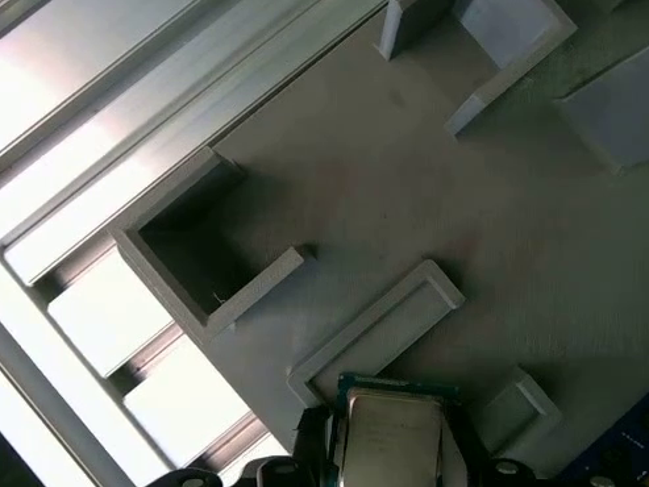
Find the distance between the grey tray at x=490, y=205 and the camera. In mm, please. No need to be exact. I'd estimate 166 mm.
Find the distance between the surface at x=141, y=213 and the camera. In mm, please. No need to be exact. I'd estimate 132 mm.
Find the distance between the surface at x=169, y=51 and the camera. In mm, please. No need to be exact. I'd estimate 175 mm.
